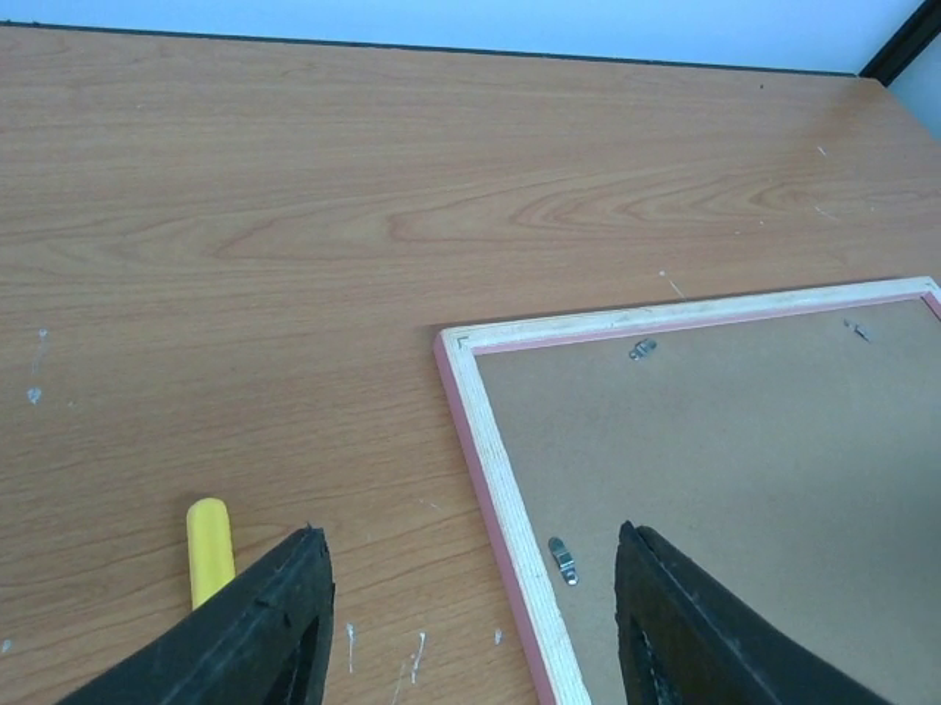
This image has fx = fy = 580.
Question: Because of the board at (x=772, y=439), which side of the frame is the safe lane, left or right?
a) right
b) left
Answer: b)

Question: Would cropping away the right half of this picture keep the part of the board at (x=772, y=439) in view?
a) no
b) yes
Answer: a)

